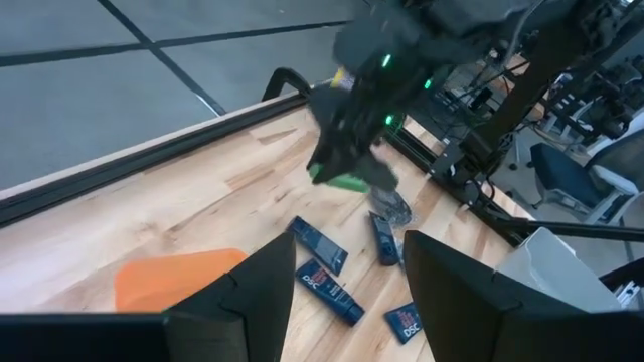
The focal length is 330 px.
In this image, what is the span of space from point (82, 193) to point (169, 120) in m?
1.489

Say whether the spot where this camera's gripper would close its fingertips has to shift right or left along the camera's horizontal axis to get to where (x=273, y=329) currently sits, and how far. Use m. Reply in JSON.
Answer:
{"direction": "left", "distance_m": 0.022}

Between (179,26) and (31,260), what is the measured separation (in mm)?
2515

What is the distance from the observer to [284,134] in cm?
63.3

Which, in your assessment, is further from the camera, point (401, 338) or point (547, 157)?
point (547, 157)

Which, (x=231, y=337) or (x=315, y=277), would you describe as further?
(x=315, y=277)

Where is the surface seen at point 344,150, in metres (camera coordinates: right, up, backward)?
(0.025, 0.042, -0.401)

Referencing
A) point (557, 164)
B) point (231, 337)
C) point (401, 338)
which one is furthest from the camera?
point (557, 164)

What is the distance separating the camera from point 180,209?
1.432ft

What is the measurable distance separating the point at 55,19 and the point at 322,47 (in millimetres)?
2097

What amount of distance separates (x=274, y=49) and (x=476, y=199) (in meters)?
2.480

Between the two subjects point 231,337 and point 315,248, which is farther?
point 315,248

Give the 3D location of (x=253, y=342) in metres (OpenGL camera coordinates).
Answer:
(-0.013, -0.030, -0.061)

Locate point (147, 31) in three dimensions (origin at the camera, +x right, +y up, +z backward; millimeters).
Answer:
(-1183, 1023, -2161)

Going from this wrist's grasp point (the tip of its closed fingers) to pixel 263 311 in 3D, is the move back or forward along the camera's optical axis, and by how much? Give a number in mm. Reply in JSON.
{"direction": "back", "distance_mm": 43}

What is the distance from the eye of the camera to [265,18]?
10.146 ft

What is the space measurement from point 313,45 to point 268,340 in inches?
132.95

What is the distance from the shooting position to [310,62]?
291.2 centimetres

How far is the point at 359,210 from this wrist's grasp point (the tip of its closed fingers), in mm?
480

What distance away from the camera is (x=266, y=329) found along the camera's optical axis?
0.070 meters

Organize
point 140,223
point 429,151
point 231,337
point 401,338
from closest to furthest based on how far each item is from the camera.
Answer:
point 231,337 → point 140,223 → point 401,338 → point 429,151

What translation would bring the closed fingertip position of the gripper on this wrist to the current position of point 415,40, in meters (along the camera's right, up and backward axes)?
(0.081, 0.163, -0.215)

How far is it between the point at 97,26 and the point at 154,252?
223.6 cm

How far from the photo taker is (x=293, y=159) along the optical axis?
598 millimetres

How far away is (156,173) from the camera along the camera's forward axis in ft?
1.497

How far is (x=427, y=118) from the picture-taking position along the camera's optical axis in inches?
97.14

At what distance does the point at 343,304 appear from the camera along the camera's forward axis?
1.388 feet
